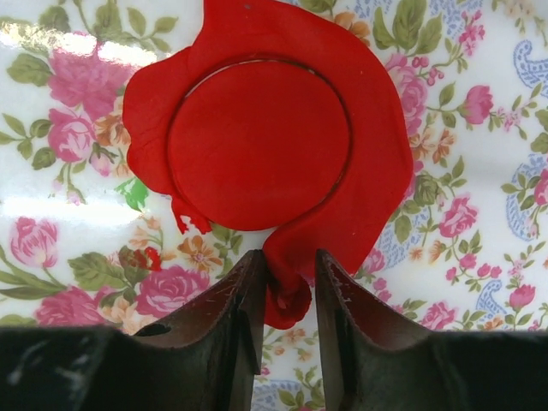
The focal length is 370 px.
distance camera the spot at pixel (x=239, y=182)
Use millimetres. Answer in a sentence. Seen from the camera, the spot at pixel (x=239, y=182) lies at a depth of 136 mm.
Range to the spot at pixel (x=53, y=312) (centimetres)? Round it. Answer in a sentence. In camera coordinates, the spot at pixel (x=53, y=312) has a depth of 15 cm.
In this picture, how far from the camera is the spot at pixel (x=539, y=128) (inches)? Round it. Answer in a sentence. The spot at pixel (x=539, y=128) appears at a camera distance of 6 in.
